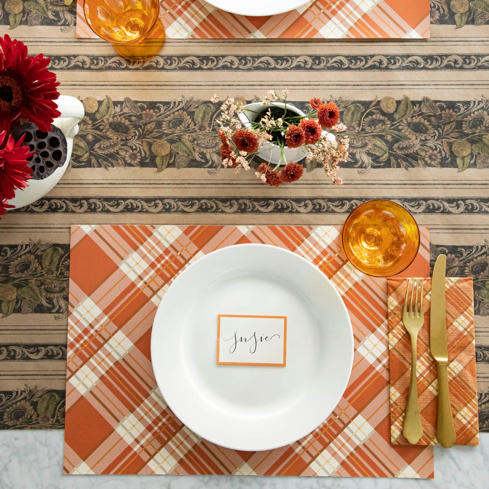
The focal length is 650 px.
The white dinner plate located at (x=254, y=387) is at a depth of 79 cm.
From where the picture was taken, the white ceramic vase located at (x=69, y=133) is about 73 cm away.
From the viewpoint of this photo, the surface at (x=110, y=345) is 81 cm away.
